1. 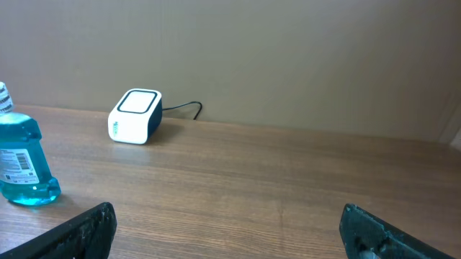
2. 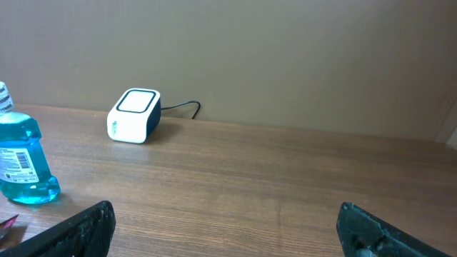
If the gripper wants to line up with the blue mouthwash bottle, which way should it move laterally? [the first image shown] Left.
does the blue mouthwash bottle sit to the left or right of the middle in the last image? Left.
